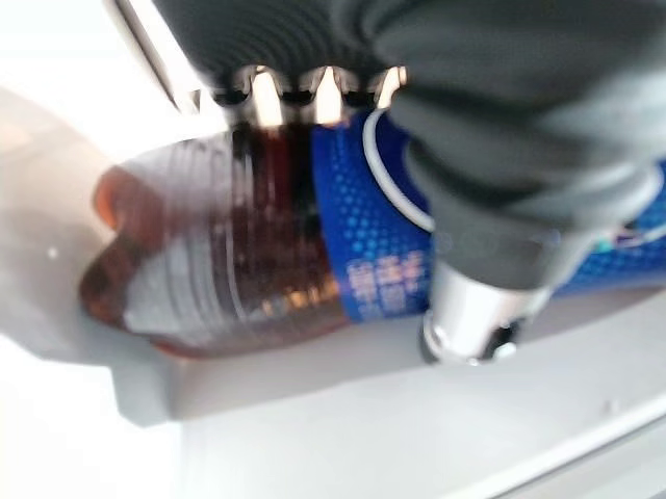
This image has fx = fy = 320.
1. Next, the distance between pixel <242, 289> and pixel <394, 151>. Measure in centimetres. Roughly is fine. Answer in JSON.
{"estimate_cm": 6}
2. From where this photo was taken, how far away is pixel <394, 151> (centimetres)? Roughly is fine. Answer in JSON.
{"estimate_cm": 9}
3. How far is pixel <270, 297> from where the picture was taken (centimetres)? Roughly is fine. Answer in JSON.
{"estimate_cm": 9}
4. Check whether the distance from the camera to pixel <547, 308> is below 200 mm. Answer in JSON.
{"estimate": true}
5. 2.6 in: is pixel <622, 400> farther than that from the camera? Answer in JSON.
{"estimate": true}
